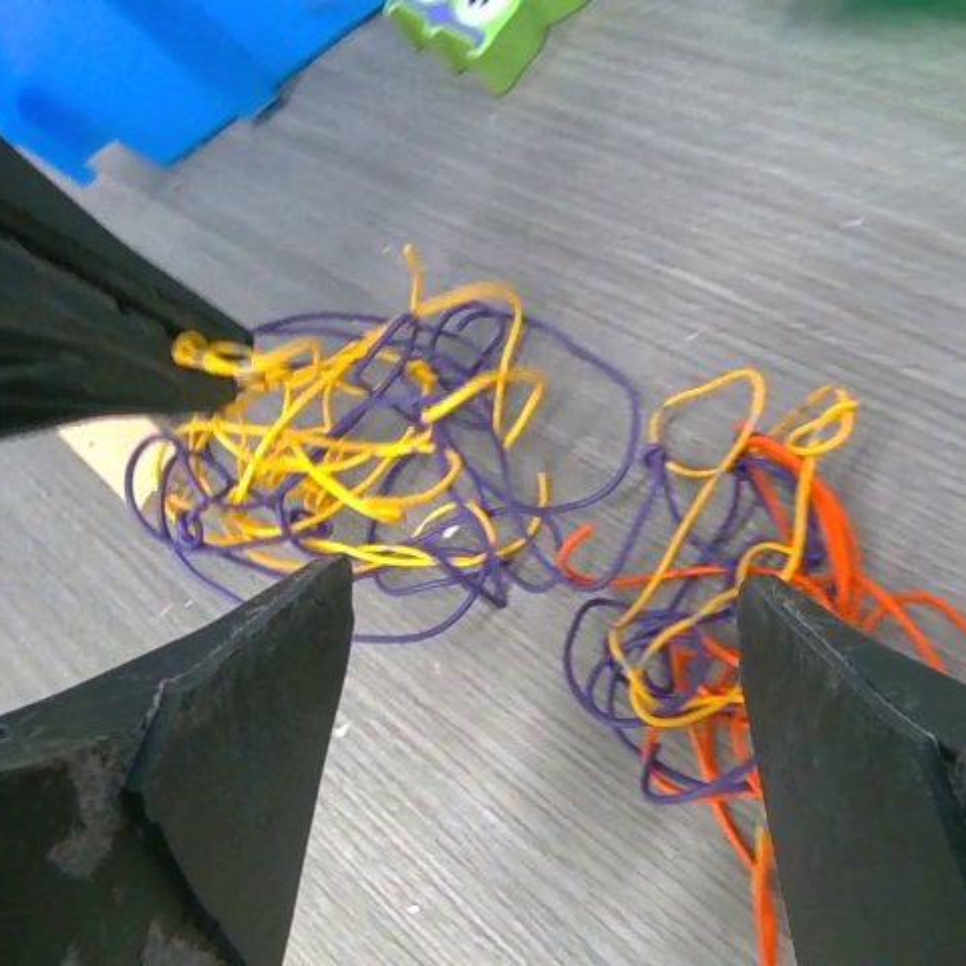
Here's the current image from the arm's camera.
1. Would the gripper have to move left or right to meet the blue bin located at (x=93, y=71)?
Left.
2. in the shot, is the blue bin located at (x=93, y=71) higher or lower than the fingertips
Higher.
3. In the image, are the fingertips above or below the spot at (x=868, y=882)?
Above.
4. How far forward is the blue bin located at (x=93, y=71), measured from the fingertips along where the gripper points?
Around 19.6 centimeters.
